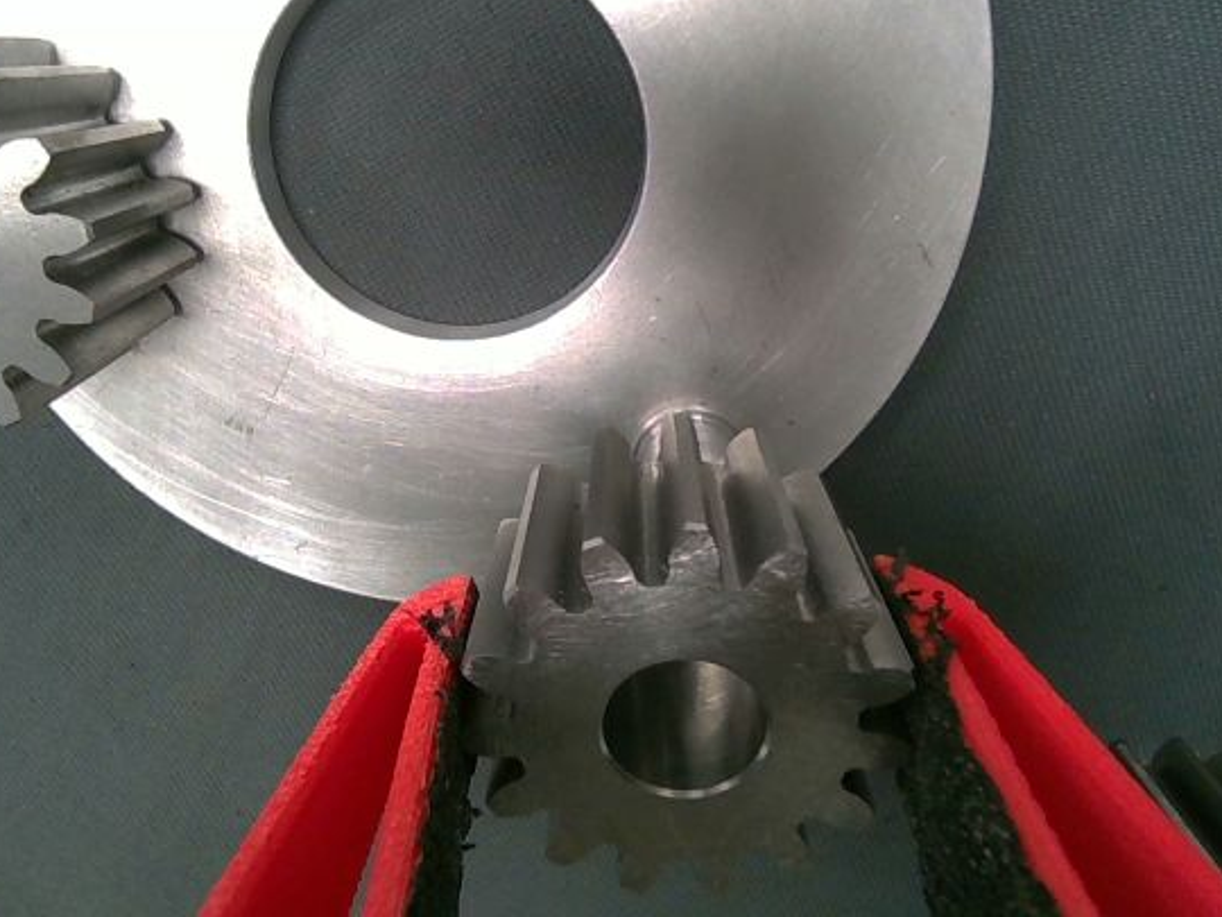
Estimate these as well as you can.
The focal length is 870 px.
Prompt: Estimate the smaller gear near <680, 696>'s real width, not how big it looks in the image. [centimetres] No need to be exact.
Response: It's about 4cm across.

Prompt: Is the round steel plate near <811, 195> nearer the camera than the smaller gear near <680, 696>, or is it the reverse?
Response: The smaller gear is closest.

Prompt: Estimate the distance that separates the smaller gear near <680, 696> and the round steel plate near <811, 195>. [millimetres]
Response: I'd say 64mm.

